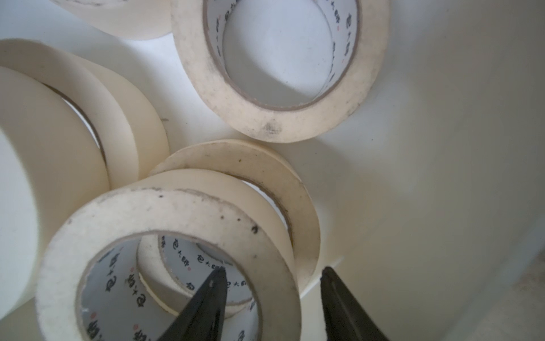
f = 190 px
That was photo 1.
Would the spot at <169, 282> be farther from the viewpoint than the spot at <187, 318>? yep
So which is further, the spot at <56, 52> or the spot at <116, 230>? the spot at <56, 52>
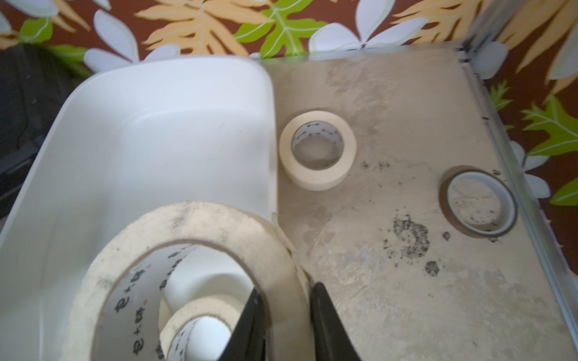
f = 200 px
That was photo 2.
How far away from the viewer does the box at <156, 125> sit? around 38.6 centimetres
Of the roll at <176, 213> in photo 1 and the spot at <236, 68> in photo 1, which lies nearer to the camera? the roll at <176, 213> in photo 1
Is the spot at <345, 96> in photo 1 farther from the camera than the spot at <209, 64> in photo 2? nope
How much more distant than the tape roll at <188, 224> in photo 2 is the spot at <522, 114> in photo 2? around 26.4 centimetres
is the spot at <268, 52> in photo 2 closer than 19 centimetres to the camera nope
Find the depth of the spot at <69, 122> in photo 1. around 9.6 centimetres
